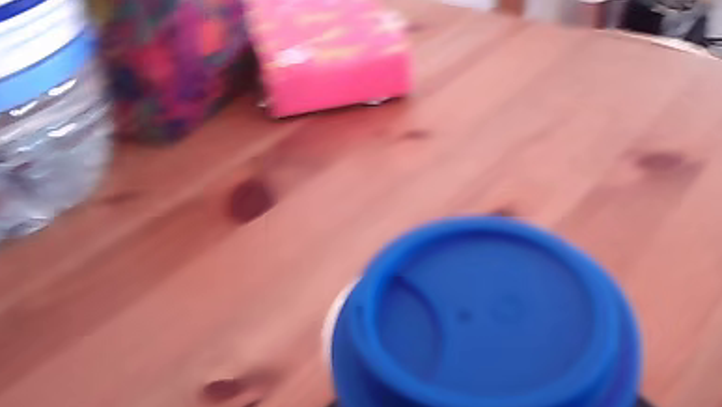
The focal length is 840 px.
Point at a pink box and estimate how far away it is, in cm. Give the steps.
Position in the image: (333, 51)
Endpoints: (255, 51), (403, 27)
Size in the image = sqrt((403 - 255)**2 + (51 - 27)**2) = 150 px
True size ~ 9.7 cm
Depth = focal length * true size / size in the image = 840 * 9.7 / 150 = 54.3 cm
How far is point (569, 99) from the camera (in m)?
0.544
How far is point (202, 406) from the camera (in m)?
0.332
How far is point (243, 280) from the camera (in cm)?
39.5
